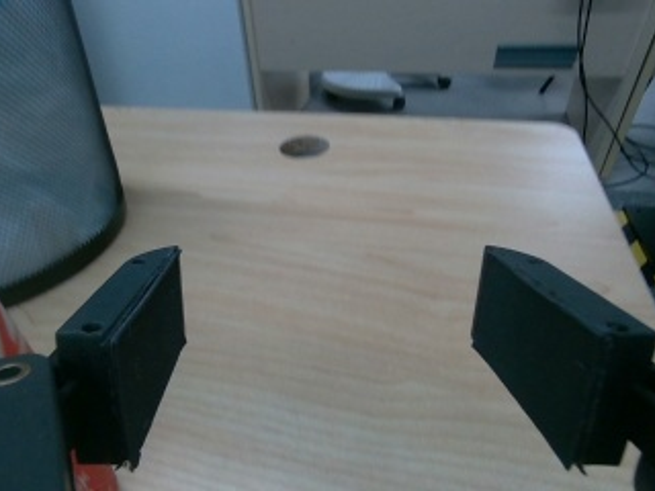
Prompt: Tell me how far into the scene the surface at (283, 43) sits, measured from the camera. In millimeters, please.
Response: 1446

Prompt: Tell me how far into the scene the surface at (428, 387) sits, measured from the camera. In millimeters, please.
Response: 223

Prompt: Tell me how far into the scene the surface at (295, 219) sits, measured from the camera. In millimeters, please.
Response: 338

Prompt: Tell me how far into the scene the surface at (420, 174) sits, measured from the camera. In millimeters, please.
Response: 384

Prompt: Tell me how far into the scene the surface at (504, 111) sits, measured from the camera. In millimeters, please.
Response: 1833

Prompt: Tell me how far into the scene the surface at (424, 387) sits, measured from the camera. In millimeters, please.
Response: 223

